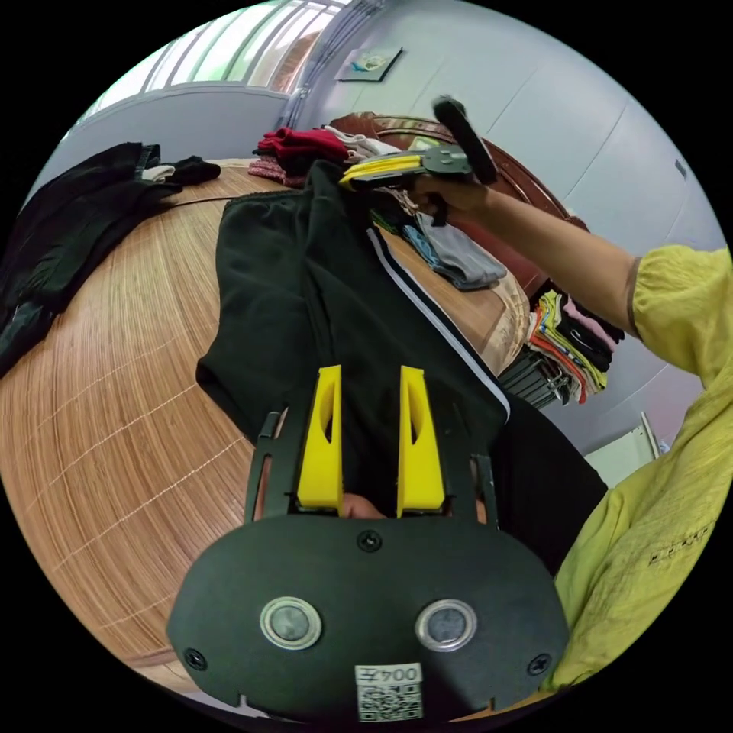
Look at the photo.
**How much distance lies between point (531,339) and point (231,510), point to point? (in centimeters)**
112.7

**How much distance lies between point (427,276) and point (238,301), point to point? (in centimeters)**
54.7

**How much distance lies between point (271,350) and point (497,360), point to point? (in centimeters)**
52.7

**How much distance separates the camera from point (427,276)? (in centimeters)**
60.7

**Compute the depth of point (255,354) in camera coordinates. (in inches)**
7.9

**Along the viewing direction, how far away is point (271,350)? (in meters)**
0.210

